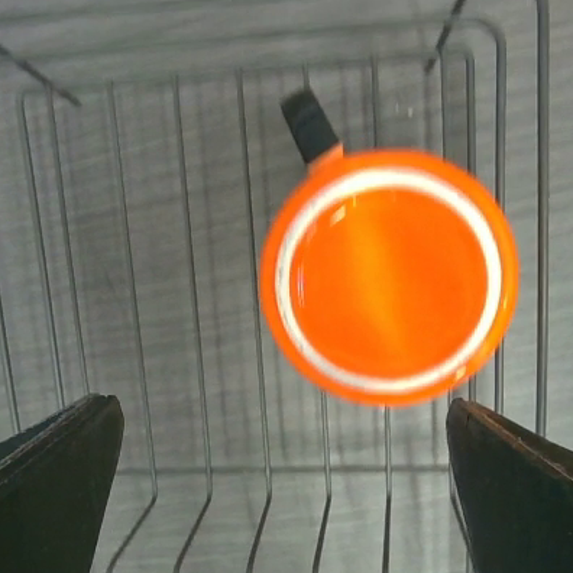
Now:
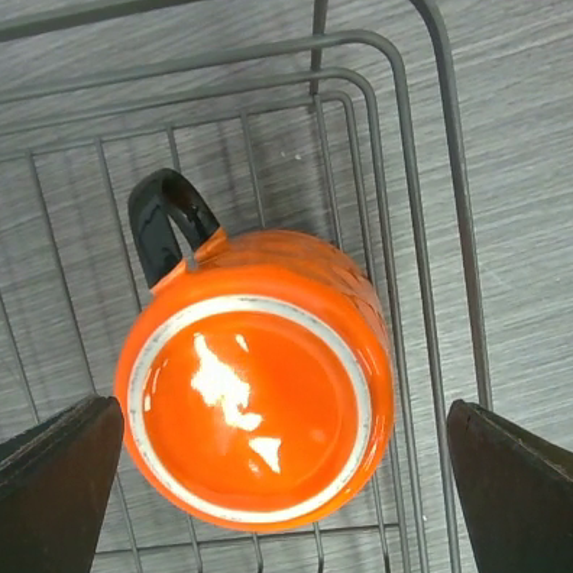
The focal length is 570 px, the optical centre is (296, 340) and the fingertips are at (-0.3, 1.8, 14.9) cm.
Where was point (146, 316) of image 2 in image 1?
[302, 192]
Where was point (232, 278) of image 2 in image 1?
[386, 160]
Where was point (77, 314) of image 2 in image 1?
[191, 235]
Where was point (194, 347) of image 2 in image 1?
[344, 219]
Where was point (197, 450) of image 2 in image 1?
[331, 316]
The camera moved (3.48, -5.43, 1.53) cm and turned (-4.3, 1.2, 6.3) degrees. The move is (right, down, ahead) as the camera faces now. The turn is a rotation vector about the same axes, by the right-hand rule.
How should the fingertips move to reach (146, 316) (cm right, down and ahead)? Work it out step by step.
Match in image 1: (302, 192)
Lens distortion: small
Without the rotation = (302, 192) rotated by (4.3, -1.2, -6.3) degrees = (271, 146)
Disparity in y = 146 - 316 = -170 px
Pixels from centre = 146 - 340 = -194 px
Depth = (focal length × move down - pixels from centre × move ahead) / disparity = (570 × (-5.43) - (-194) × 1.53) / (-170) = (-3095.1 - (-296.82)) / (-170) = -2798.28 / (-170) = 16.5 cm
Right of the camera = (x - centre x) × depth / focal length = (146 - 296) × 16.5 / 570 = -4.3 cm
Down from the camera = (y - centre y) × depth / focal length = (316 - 340) × 16.5 / 570 = -0.7 cm
From the fingertips = (right, down, depth) - fingertips = (-4.3, -0.7, 16.5) - (-0.3, 1.8, 14.9) = (-4.0, -2.5, 1.6) cm
Between the fingers? no
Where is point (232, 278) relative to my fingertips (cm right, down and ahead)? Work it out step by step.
Match in image 1: (386, 160)
Lens distortion: small
Without the rotation = (386, 160) rotated by (4.3, -1.2, -6.3) degrees = (353, 104)
Disparity in y = 104 - 278 = -174 px
Pixels from centre = 104 - 340 = -236 px
Depth = (focal length × move down - pixels from centre × move ahead) / disparity = (570 × (-5.43) - (-236) × 1.53) / (-174) = (-3095.1 - (-361.08)) / (-174) = -2734.02 / (-174) = 15.7 cm
Right of the camera = (x - centre x) × depth / focal length = (232 - 296) × 15.7 / 570 = -1.8 cm
Down from the camera = (y - centre y) × depth / focal length = (278 - 340) × 15.7 / 570 = -1.7 cm
From the fingertips = (right, down, depth) - fingertips = (-1.8, -1.7, 15.7) - (-0.3, 1.8, 14.9) = (-1.5, -3.5, 0.8) cm
Between the fingers? no
